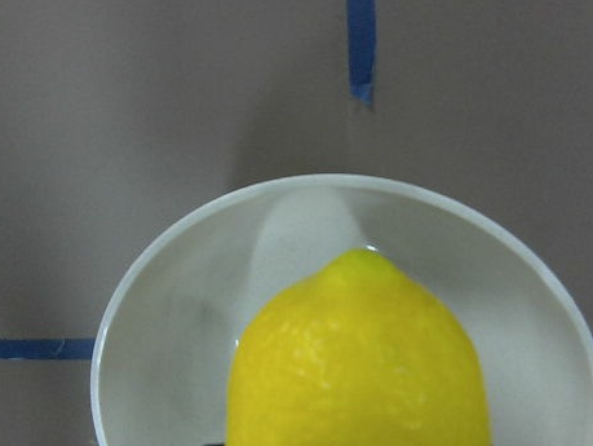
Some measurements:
Which sits in front relative to the camera, the lemon at 355,398 or the bowl at 175,322?
The lemon.
Taking depth into account, what's the distance between the lemon at 355,398 and the bowl at 175,322?
Roughly 10.3 cm.
Compute the norm of the vector from the spot at pixel 448,5 to the spot at pixel 125,420.
Roughly 17.5 cm.
Say whether the spot at pixel 448,5 sits closer to the lens than the spot at pixel 308,314 does.
No.
Depth to the spot at pixel 120,8, please.
Roughly 22.4 cm.
Based on this photo, what's the distance between the spot at pixel 308,314 and the spot at pixel 481,305?
Roughly 10.9 cm.
